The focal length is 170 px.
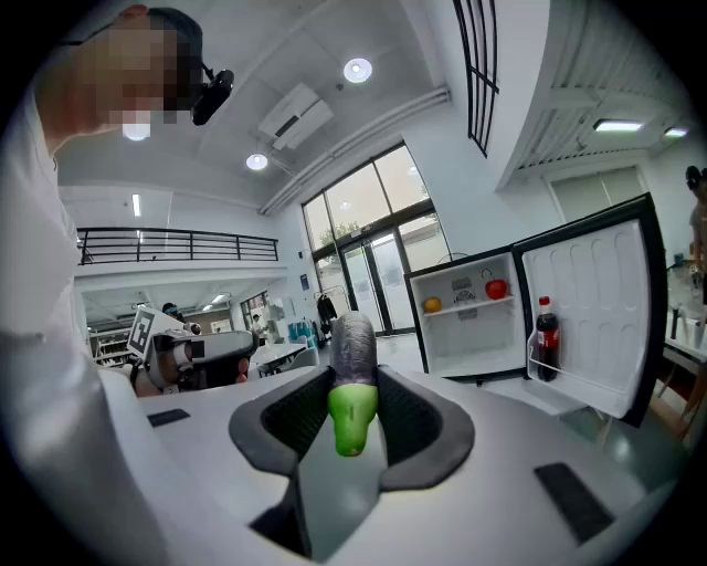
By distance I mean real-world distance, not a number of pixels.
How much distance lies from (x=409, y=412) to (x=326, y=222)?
4.88m

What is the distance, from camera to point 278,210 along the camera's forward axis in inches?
193.01

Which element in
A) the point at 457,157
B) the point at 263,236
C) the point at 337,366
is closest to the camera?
the point at 337,366

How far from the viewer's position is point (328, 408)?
0.09m

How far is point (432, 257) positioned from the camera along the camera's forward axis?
3.29m

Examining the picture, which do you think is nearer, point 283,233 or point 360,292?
point 360,292

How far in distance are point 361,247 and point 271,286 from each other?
3314 millimetres

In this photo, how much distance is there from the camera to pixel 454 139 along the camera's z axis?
2487mm

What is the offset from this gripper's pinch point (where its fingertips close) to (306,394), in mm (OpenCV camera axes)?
(-18, 6, -30)

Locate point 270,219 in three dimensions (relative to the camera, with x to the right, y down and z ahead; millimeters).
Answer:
(-2708, -2024, 4905)

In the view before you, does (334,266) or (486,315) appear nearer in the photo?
(486,315)

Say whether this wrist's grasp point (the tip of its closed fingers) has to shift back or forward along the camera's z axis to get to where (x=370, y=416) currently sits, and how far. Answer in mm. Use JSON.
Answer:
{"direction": "back", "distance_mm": 27}

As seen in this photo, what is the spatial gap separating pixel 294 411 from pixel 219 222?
16.991ft

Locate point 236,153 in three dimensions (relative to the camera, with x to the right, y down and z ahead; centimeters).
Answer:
(-295.7, -326.8, 307.7)

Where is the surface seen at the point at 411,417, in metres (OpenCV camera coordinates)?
(0.027, 0.063, 0.063)

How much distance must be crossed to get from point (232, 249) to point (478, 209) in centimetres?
565.1

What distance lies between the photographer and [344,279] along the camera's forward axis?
14.349 feet

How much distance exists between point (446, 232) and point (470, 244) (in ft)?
1.61

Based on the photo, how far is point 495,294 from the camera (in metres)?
0.50

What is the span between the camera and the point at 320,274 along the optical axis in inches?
186.34

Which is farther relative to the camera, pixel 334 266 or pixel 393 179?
pixel 334 266

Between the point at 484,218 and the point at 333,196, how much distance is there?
3776 mm

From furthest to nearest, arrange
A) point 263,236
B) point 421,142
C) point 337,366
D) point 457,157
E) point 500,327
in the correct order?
1. point 263,236
2. point 421,142
3. point 457,157
4. point 500,327
5. point 337,366

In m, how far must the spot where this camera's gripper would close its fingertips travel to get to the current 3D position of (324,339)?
4.49

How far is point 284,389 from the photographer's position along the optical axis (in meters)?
0.07

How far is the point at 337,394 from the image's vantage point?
0.09 m

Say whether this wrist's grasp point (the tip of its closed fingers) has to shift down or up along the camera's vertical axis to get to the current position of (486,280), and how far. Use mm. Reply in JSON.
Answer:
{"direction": "up", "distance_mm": 59}
